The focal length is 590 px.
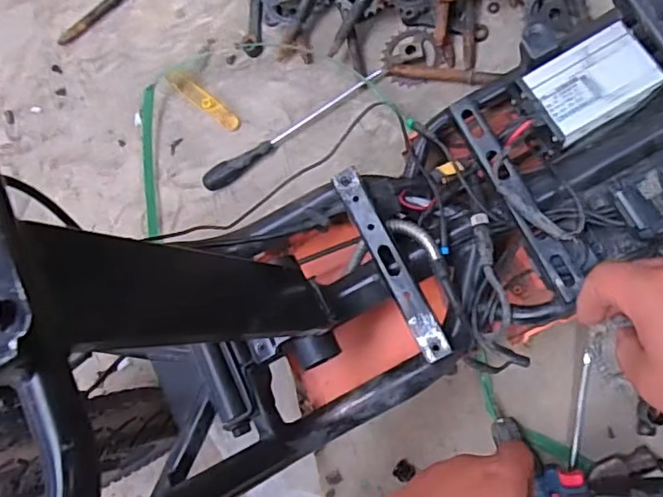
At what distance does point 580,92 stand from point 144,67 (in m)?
0.746

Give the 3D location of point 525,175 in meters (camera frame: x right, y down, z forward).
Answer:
(0.175, -0.065, 0.532)

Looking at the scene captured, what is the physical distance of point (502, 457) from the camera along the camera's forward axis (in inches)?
14.43

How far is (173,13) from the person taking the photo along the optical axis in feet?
3.320

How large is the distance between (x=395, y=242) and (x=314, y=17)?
1.703 feet

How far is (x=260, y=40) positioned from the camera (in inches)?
37.43

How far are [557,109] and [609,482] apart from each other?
18.77 inches

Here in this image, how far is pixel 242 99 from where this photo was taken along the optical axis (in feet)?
3.106

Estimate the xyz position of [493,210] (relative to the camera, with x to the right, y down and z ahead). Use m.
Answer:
(0.147, -0.034, 0.535)

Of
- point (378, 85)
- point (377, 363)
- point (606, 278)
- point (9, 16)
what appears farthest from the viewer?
point (9, 16)

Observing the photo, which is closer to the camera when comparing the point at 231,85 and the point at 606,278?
the point at 606,278

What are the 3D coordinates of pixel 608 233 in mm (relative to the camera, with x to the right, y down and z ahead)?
(245, -13, 519)

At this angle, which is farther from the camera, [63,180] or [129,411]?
[63,180]

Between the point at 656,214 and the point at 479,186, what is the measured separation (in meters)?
0.148

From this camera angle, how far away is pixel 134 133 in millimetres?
1006

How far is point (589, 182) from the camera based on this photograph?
531mm

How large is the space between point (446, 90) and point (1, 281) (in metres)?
0.744

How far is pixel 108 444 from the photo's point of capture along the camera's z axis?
587 mm

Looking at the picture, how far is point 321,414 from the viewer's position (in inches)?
21.19

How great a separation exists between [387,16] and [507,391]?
57.0 cm

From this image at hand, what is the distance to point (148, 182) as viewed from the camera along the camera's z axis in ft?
3.155

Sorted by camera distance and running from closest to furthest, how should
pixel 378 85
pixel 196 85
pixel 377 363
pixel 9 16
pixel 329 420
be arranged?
pixel 329 420
pixel 377 363
pixel 378 85
pixel 196 85
pixel 9 16
